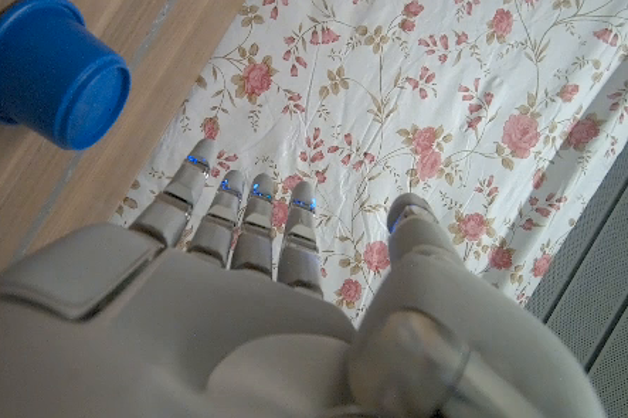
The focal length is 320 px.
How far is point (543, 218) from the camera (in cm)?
68.7
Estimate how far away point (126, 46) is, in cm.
28.8
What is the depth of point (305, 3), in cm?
59.8
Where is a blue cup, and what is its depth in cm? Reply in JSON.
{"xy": [48, 78], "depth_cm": 16.8}
